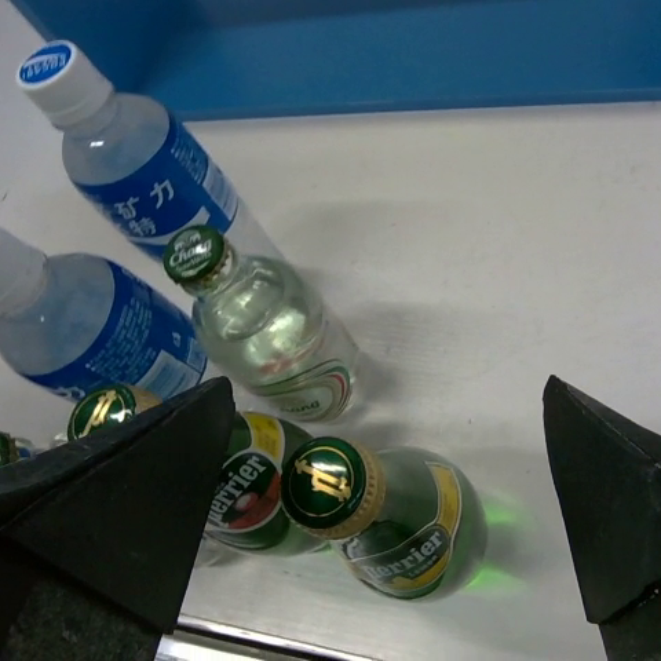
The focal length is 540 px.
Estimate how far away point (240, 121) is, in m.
0.501
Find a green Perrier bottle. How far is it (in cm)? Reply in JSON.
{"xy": [248, 519], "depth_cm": 23.0}
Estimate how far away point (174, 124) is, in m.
0.271
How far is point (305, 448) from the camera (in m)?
0.155
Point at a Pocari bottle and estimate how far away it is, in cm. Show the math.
Position in the image: (80, 327)
Edges: (52, 392), (95, 257)
Size in the image = √((95 − 52)² + (392 − 257)²) = 142 px
Real size ≈ 6.0 cm
Depth = focal length × real size ÷ size in the image = 540 × 6.0 ÷ 142 = 22.8 cm
